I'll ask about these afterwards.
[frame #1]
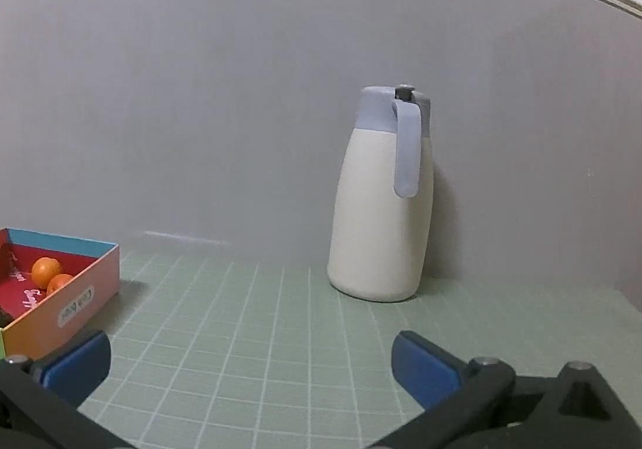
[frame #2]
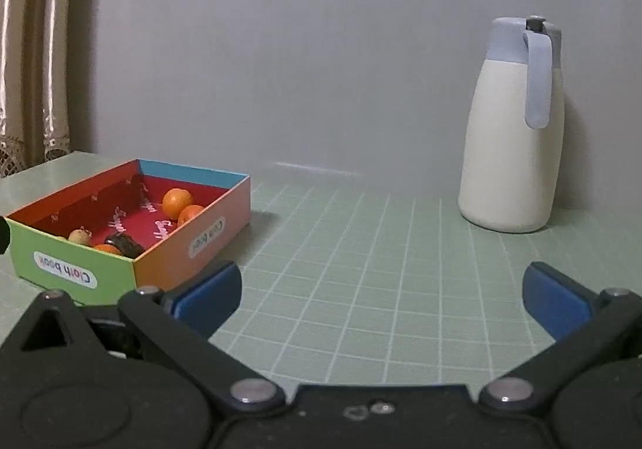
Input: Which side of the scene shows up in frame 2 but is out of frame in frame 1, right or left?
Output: Left
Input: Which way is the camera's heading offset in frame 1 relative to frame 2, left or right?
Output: Right
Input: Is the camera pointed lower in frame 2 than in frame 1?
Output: Yes
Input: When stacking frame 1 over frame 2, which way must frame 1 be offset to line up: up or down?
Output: Up
